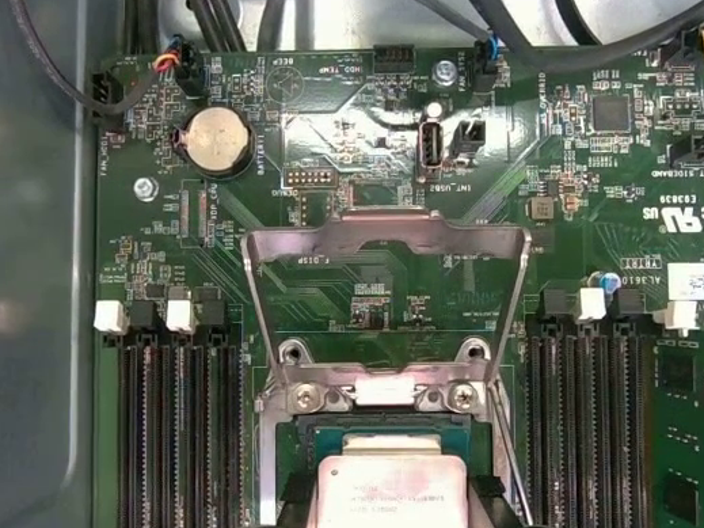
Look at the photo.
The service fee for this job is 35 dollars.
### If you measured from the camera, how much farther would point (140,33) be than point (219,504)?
0.031 m

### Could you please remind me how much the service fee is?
The service fee is 35 dollars.

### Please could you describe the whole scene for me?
The photo looks down on a green motherboard with a processor at the bottom centre, just below a raised metal socket frame. Empty memory slots with black and white latches stand on both sides. A coin battery, connectors and dark cables can be seen towards the top.

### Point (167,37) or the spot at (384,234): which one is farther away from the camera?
point (167,37)

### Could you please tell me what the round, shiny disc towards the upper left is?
It is a coin battery.

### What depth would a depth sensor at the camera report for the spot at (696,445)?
0.135 m

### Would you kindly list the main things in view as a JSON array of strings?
["motherboard", "coin battery", "CPU", "metal CPU socket frame", "memory slots", "USB port", "cables", "screws"]

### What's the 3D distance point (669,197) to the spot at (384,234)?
0.089 m

